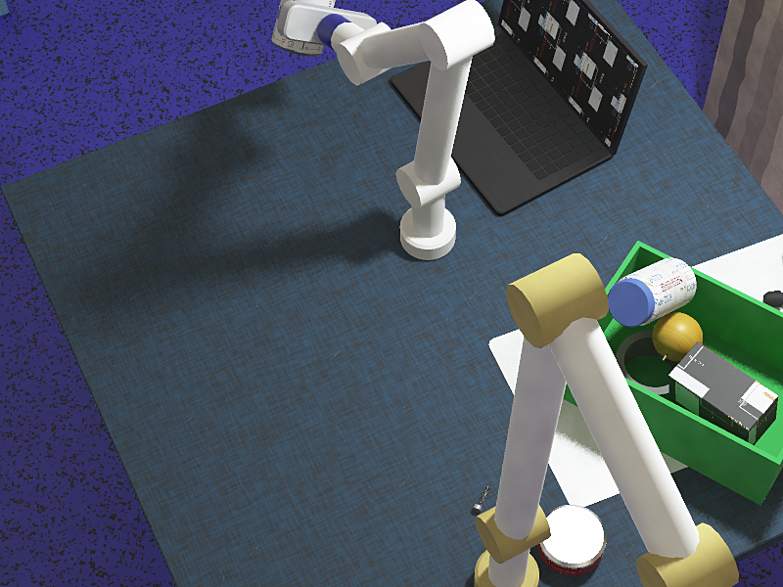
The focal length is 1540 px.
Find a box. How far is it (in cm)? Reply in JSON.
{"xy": [722, 394], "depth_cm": 191.9}
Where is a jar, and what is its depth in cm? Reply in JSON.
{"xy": [652, 293], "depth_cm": 192.8}
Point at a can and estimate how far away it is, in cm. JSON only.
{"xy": [573, 540], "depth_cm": 191.9}
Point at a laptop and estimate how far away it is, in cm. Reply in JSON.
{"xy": [538, 100], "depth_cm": 232.1}
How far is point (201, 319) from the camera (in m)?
2.140
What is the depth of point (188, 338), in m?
2.124
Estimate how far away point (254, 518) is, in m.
1.979
